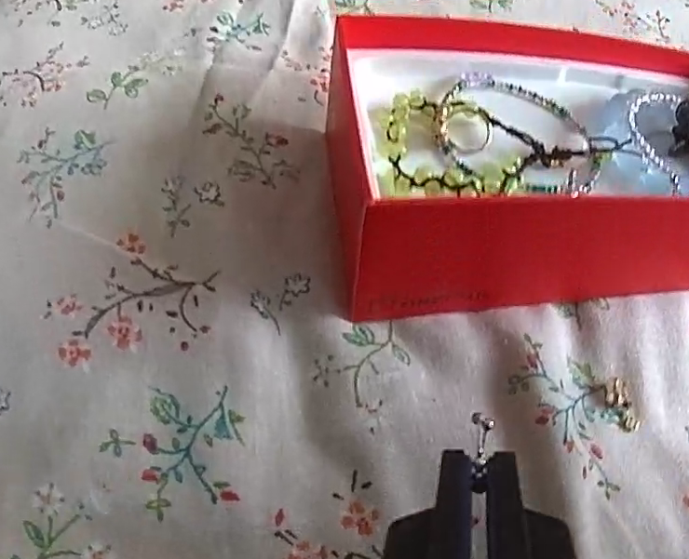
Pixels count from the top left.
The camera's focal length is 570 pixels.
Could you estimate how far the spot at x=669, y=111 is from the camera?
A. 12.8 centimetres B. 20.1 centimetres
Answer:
B
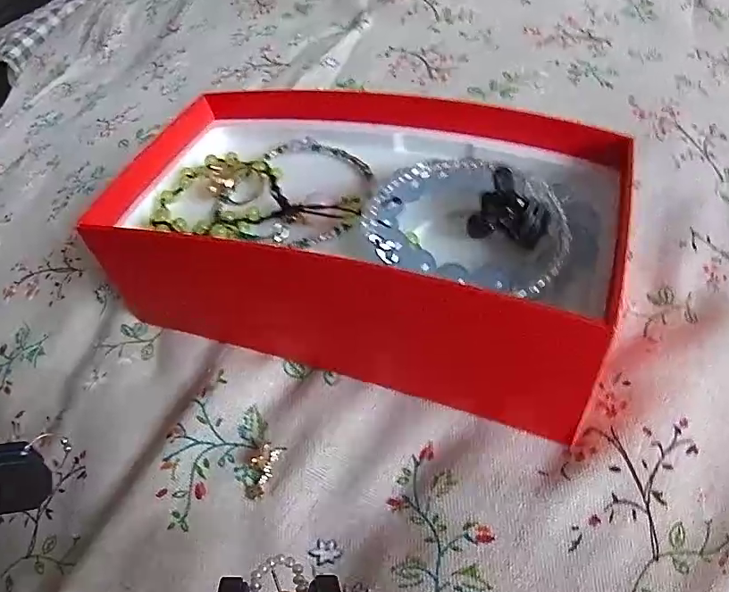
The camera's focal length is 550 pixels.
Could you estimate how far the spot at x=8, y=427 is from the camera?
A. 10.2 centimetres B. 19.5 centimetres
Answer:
B
